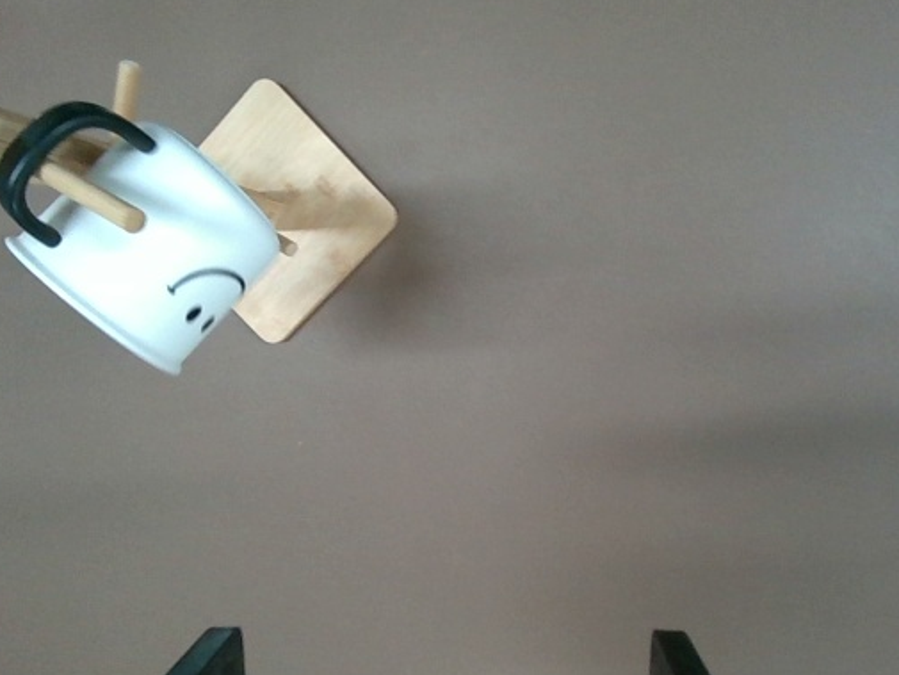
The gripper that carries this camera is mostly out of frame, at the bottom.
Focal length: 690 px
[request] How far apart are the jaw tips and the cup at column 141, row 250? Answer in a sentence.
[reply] The distance from the fingertips to the cup at column 141, row 250 is 23.3 cm.
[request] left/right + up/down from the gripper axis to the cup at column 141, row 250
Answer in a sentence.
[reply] It's 14.1 cm to the left and 11.8 cm up in the gripper's frame.
